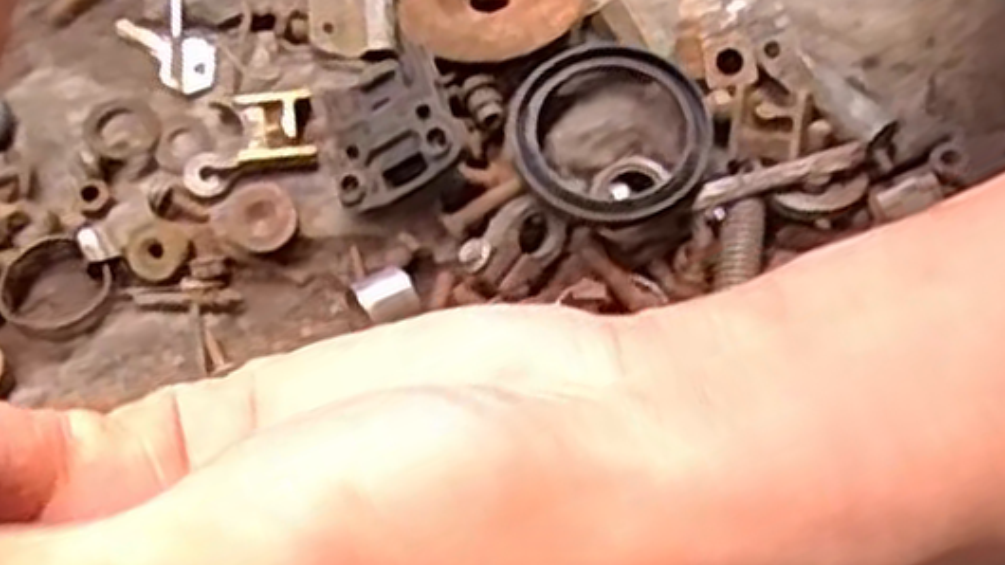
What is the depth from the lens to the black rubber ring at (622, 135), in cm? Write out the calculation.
Edges: (505, 135), (714, 135)
Physical span across the line of sight ~ 7.8 cm
Apparent span = 714 - 505 = 209 px
Focal length ~ 1430 px
Depth = focal length * physical span / apparent span = 1430 * 7.8 / 209 = 53.4 cm
